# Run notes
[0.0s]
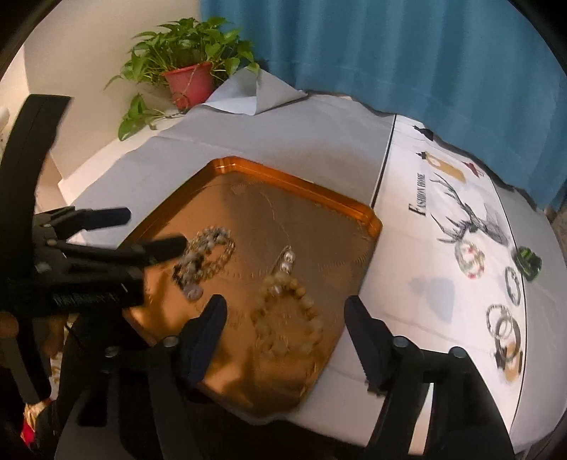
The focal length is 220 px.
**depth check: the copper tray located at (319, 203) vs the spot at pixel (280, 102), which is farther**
the spot at pixel (280, 102)

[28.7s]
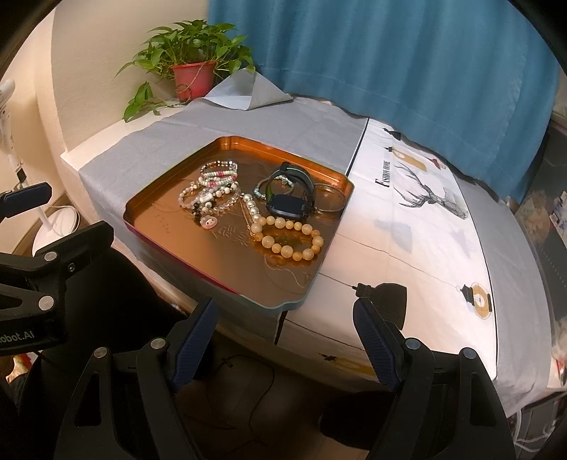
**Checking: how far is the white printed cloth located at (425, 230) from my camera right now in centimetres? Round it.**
30 centimeters

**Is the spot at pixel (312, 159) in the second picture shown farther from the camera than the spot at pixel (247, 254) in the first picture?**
yes

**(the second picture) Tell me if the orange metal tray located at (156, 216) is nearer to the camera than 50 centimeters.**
yes

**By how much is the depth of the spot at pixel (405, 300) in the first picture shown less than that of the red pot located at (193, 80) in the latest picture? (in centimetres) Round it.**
29 centimeters

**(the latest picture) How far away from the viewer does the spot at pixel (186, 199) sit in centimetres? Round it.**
27 centimeters

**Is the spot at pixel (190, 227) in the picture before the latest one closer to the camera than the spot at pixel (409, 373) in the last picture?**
no

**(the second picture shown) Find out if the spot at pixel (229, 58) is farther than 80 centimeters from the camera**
no

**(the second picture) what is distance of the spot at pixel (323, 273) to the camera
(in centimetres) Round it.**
23 centimeters

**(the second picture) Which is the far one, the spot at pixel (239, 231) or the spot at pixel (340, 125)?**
the spot at pixel (340, 125)

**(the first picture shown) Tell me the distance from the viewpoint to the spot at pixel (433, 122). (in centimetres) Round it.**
42 centimeters

